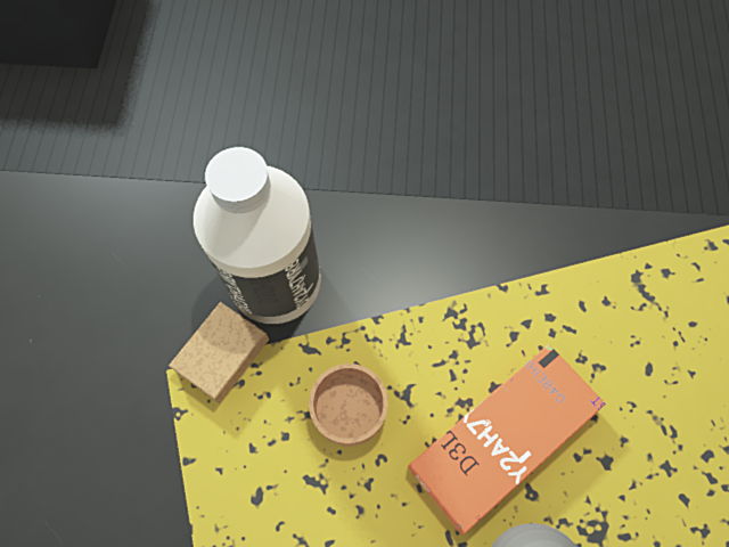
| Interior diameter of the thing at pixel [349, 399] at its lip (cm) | 4 cm |
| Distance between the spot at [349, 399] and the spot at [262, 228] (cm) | 14 cm |
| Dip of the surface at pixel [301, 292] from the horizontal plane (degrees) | 90° |
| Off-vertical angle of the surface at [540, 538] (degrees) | 41° |
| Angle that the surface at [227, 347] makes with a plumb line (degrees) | 90° |
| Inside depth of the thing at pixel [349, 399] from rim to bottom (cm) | 2 cm |
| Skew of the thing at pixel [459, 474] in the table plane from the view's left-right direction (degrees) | 39° |
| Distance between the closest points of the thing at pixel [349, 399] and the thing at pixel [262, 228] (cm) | 5 cm |
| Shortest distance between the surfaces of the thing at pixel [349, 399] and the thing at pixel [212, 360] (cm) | 5 cm |
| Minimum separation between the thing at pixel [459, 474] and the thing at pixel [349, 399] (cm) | 3 cm |
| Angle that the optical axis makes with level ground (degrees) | 68° |
